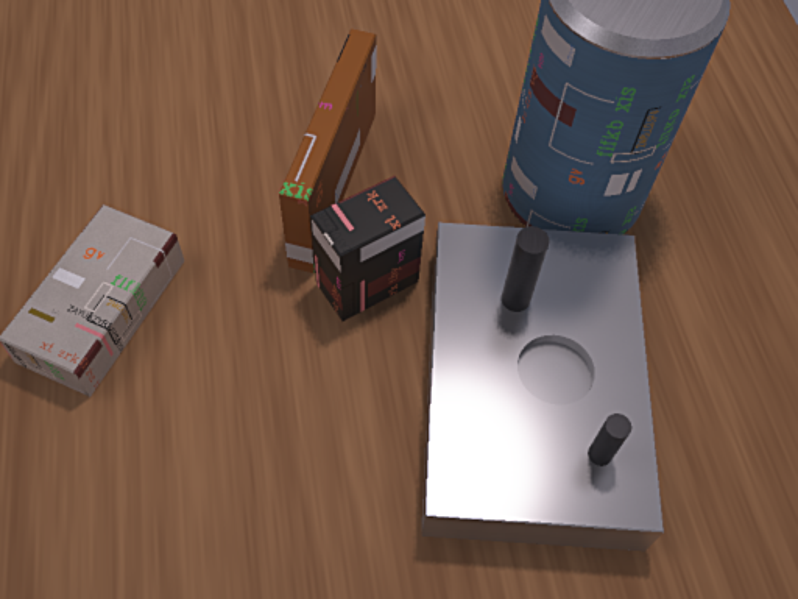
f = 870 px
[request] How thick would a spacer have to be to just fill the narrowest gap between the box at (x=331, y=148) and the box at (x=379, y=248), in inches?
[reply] 0.2
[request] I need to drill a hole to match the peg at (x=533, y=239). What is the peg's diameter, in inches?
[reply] 0.5
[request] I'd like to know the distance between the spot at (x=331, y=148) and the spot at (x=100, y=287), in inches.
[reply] 4.3
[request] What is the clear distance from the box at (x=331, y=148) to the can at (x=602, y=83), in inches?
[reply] 2.7
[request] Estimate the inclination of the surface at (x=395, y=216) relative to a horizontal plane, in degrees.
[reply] 1
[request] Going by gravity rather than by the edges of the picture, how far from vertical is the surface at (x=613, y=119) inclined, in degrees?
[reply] 0
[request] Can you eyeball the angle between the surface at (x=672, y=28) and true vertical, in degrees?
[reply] 90
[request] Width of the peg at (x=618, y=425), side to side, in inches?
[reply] 0.4
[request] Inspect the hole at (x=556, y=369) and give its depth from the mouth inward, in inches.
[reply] 0.2
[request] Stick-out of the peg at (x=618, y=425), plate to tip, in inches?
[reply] 1.1
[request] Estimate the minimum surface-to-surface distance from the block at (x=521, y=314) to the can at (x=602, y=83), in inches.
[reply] 0.3
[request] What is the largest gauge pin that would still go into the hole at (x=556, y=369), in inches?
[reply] 1.2
